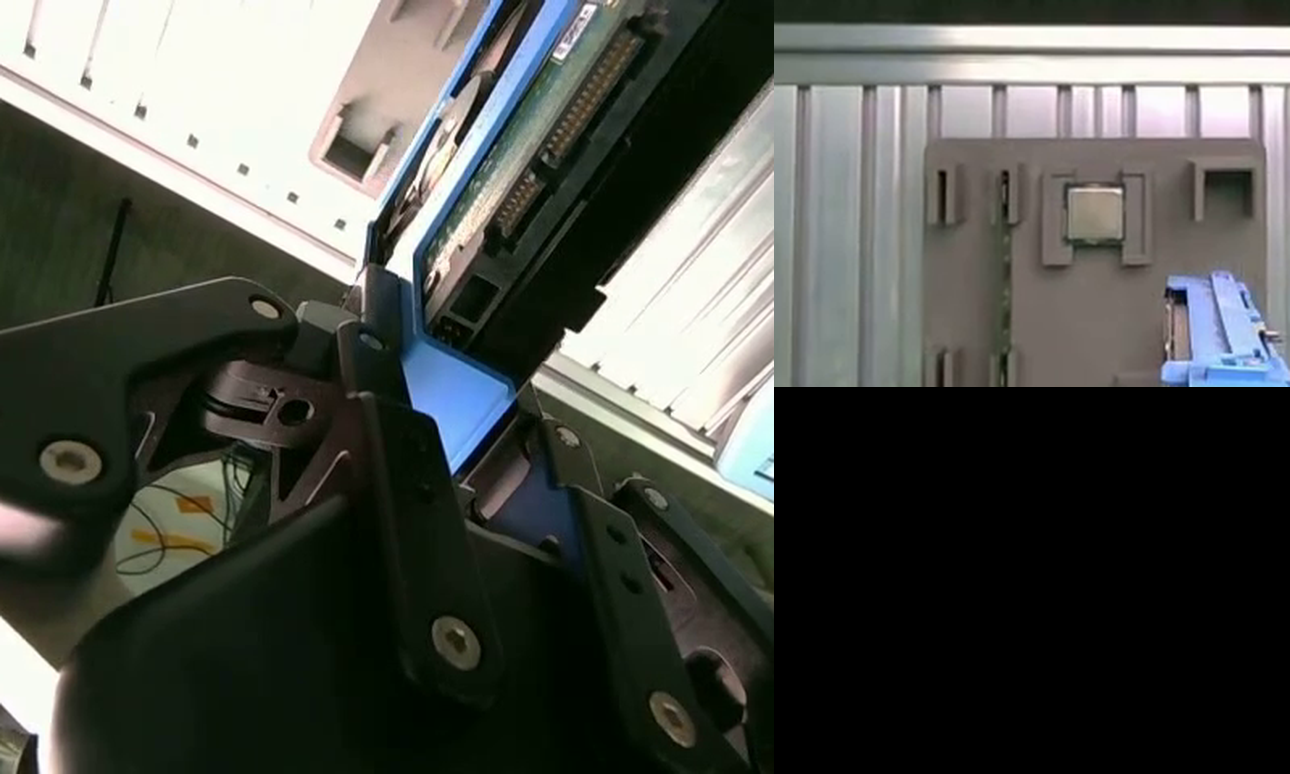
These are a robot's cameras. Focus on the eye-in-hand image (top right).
> the depth at the chip at column 1096, row 214, in cm?
46.7 centimetres.
> Depth to the grey tray at column 1093, row 299, please. In cm, please.
48.0 centimetres.
> What is the distance between the chip at column 1096, row 214 and the grey tray at column 1093, row 299, measured point to point, in cm?
5.3 centimetres.
> From this vantage point, how far off is the spot at pixel column 1091, row 141, in cm?
47.7 centimetres.
> How long would a straight line from the spot at pixel column 921, row 174 to the spot at pixel column 1020, row 126 be, in cm?
6.6 centimetres.
